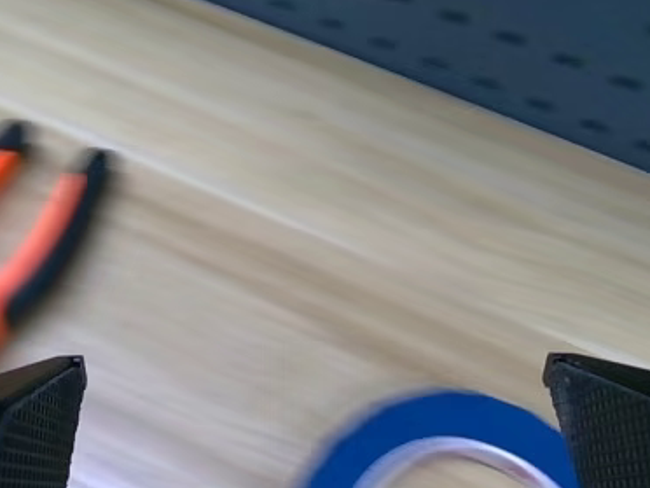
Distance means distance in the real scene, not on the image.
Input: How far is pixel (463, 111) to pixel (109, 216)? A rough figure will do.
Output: 17 centimeters
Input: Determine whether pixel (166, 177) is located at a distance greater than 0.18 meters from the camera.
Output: yes
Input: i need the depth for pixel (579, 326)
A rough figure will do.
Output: 28 centimeters
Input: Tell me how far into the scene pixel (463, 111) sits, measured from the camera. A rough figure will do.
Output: 33 centimeters
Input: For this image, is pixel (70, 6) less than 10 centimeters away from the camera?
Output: no
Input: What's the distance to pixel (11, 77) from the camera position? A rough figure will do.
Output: 28 centimeters
